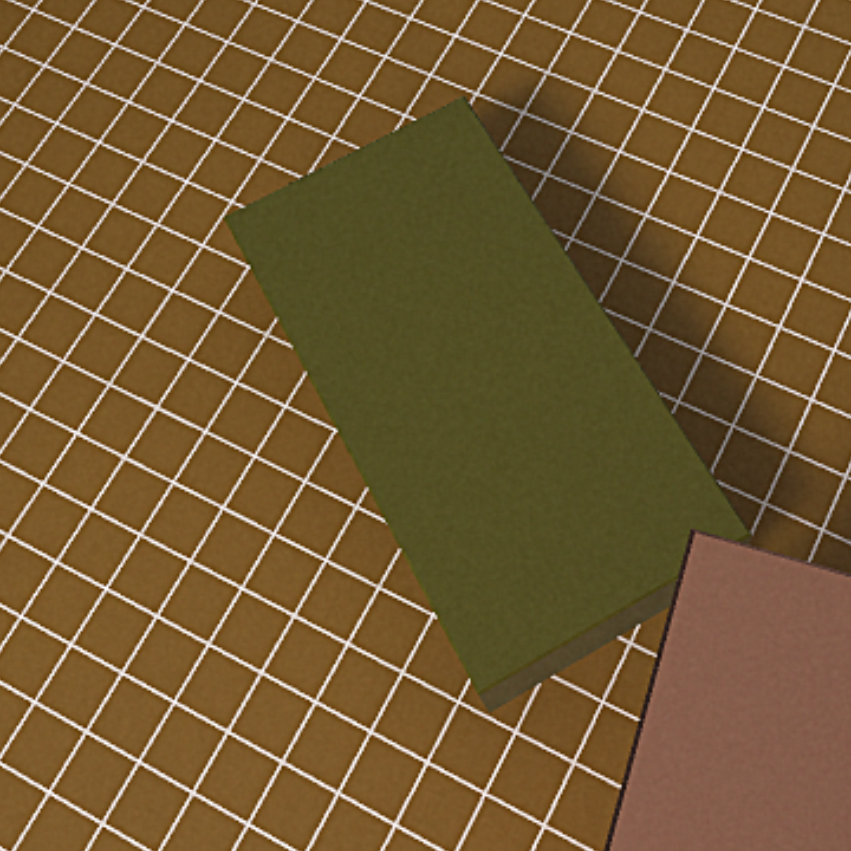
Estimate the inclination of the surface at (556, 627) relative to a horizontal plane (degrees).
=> 1 deg
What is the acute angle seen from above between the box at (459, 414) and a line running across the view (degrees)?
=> 62 deg
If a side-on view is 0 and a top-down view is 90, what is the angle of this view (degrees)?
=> 69 deg
